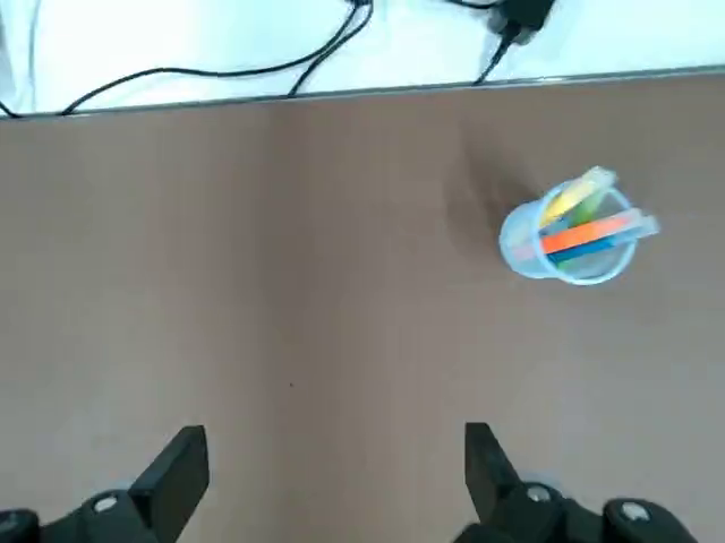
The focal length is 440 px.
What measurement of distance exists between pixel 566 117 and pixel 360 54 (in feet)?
0.76

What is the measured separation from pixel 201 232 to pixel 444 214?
258 mm

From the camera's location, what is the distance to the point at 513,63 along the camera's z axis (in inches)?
18.46

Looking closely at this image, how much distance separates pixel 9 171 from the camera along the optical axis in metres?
0.46

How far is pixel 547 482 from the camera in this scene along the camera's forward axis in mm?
467

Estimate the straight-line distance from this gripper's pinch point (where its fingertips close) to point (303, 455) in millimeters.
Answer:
342

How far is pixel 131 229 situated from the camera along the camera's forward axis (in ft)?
1.51

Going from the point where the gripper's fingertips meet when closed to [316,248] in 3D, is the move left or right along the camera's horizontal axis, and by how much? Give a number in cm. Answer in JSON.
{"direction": "left", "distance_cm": 4.1}

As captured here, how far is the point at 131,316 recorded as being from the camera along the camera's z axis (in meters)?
0.46

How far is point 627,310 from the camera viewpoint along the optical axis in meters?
0.47

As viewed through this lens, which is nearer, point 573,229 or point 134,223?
point 573,229

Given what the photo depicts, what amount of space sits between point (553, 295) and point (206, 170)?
0.39 m

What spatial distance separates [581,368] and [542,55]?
339 mm

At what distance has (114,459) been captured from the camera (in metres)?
0.46

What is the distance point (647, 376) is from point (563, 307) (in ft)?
0.39

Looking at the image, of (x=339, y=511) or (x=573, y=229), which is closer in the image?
(x=573, y=229)

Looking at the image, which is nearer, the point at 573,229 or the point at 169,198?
the point at 573,229

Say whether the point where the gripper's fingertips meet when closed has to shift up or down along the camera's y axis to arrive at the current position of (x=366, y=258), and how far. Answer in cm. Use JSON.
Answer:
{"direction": "up", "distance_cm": 7.0}

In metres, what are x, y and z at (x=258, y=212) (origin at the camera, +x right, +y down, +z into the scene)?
(-0.111, -0.065, 0.462)

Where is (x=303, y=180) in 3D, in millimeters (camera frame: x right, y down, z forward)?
(-64, -98, 462)

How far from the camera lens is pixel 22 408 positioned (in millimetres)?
460

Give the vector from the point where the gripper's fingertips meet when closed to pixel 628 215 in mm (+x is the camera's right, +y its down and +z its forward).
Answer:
(223, -102, 199)

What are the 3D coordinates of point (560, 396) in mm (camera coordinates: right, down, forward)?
(210, 132, 466)

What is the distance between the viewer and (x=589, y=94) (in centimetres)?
46.6

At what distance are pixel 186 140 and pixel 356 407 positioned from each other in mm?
335
